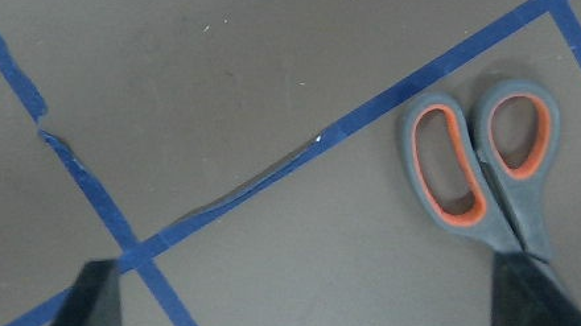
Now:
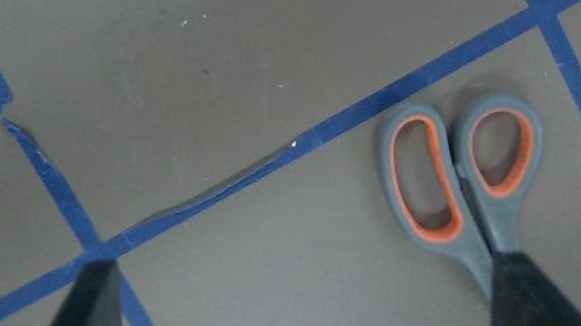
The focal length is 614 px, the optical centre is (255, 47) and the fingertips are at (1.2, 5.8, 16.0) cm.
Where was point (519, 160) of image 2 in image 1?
[538, 143]
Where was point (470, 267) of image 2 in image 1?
[496, 248]
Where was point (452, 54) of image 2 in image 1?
[466, 44]
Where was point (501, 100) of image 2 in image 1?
[517, 86]
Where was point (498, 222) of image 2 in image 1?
[520, 204]
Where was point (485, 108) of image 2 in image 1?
[501, 94]
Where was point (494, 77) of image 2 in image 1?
[509, 63]
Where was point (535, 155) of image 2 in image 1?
[553, 137]
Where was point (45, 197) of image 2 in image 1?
[84, 203]
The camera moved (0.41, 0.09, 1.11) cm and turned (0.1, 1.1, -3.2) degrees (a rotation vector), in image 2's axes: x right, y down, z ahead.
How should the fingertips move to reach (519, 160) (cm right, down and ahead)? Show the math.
Same point in image 1: (538, 143)
Lens distortion: small
Without the rotation = (538, 143) rotated by (-0.1, -1.1, 3.2) degrees = (518, 158)
Disparity in y = 158 - 160 = -2 px, too small to triangulate
Depth by eye ≈ 28.7 cm
Right of the camera = (x - centre x) * depth / focal length = (519 - 255) * 28.7 / 614 = 12.3 cm
Down from the camera = (y - centre y) * depth / focal length = (160 - 47) * 28.7 / 614 = 5.3 cm
From the fingertips = (right, down, depth) - fingertips = (12.3, 5.3, 28.7) - (1.2, 5.8, 16.0) = (11.1, -0.5, 12.7) cm
Between the fingers? no
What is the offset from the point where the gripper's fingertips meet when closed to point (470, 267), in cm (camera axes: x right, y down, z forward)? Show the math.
Same point in image 1: (496, 248)
Lens distortion: small
Without the rotation = (496, 248) rotated by (-0.1, -1.1, 3.2) degrees = (471, 260)
Disparity in y = 260 - 267 = -7 px, too small to triangulate
Depth by eye ≈ 28.9 cm
Right of the camera = (x - centre x) * depth / focal length = (470 - 255) * 28.9 / 614 = 10.1 cm
Down from the camera = (y - centre y) * depth / focal length = (267 - 47) * 28.9 / 614 = 10.4 cm
From the fingertips = (right, down, depth) - fingertips = (10.1, 10.4, 28.9) - (1.2, 5.8, 16.0) = (8.9, 4.6, 12.9) cm
Between the fingers? no
